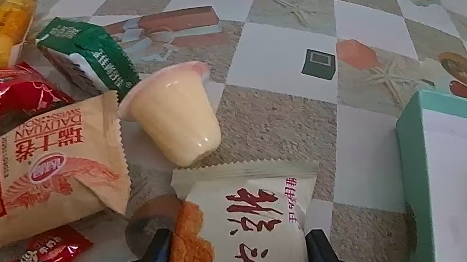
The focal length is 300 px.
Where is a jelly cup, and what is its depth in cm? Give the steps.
Position in the image: (170, 105)
Endpoints: (160, 69), (178, 165)
Apparent size = √((178 - 160)² + (165 - 69)²) = 98 px
Actual size ≈ 4.3 cm
Depth = focal length · actual size / apparent size = 300 · 4.3 / 98 = 13.2 cm
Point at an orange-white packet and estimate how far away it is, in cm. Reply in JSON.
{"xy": [60, 168], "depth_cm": 10.6}
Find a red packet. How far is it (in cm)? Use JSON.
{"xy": [51, 251], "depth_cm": 10.9}
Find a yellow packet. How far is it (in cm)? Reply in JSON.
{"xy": [8, 19], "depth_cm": 16.1}
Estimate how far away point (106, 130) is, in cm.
12.7
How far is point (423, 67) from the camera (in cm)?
18.4
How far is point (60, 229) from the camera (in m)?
0.120
